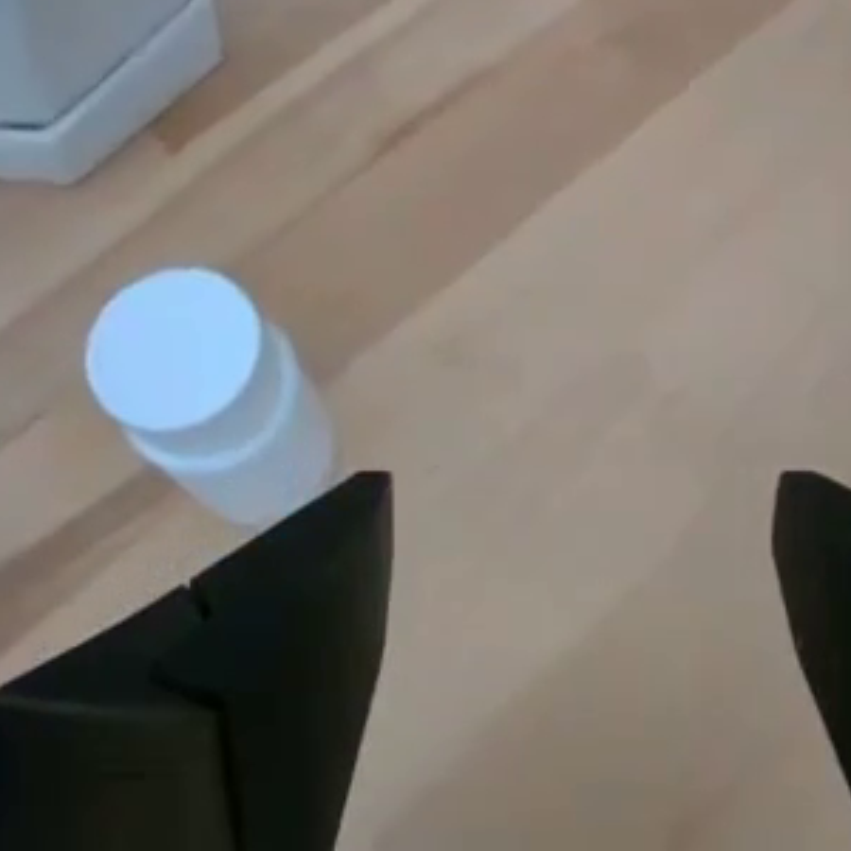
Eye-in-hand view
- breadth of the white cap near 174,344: 1.3 in
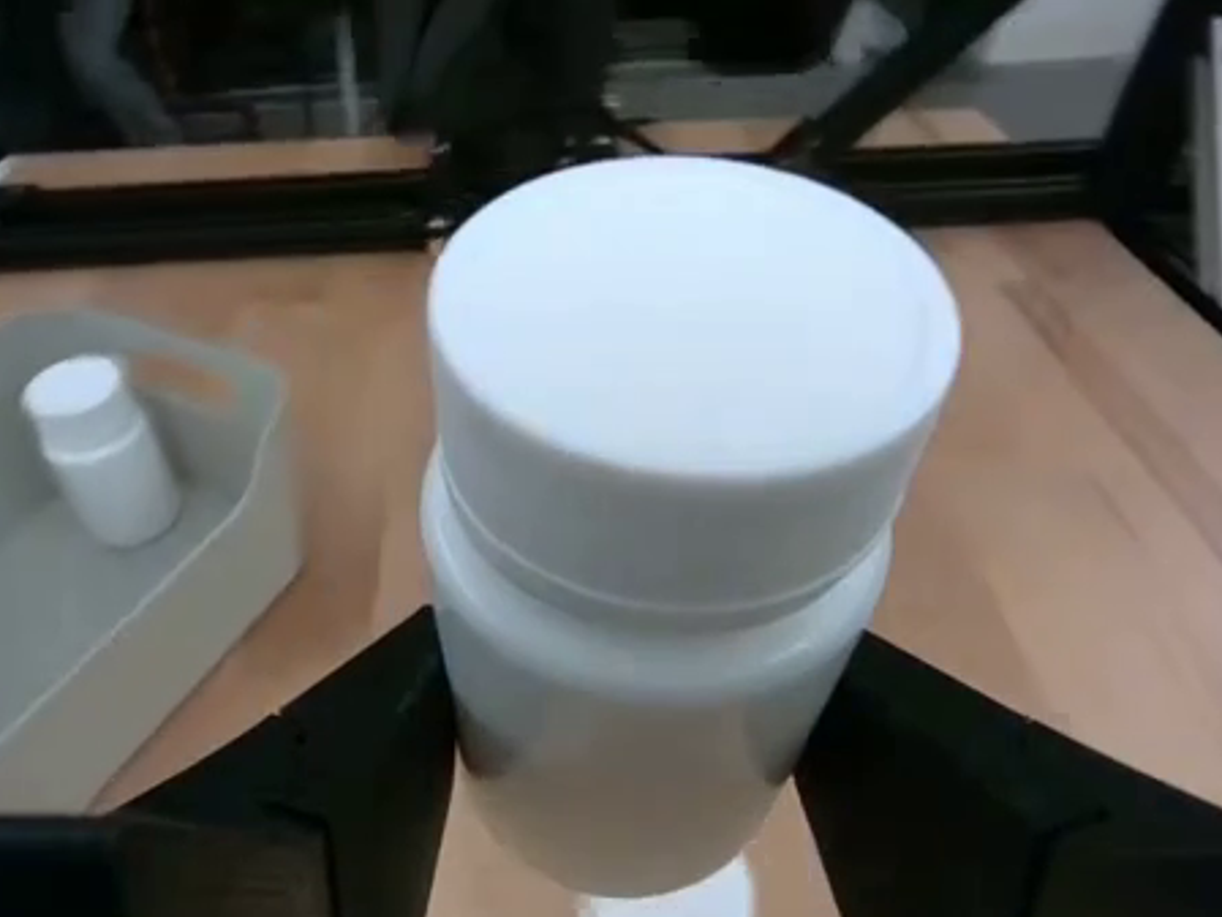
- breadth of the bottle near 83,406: 1.5 in
